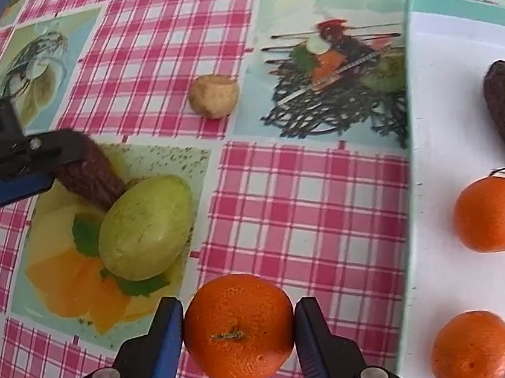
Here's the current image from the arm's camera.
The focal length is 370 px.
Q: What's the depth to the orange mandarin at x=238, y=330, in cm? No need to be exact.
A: 11 centimetres.
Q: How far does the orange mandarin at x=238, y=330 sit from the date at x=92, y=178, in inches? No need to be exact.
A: 5 inches.
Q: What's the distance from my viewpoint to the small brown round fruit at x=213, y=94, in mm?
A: 180 millimetres.
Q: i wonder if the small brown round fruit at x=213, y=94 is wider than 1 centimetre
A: Yep.
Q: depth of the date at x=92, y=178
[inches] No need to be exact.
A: 7 inches.
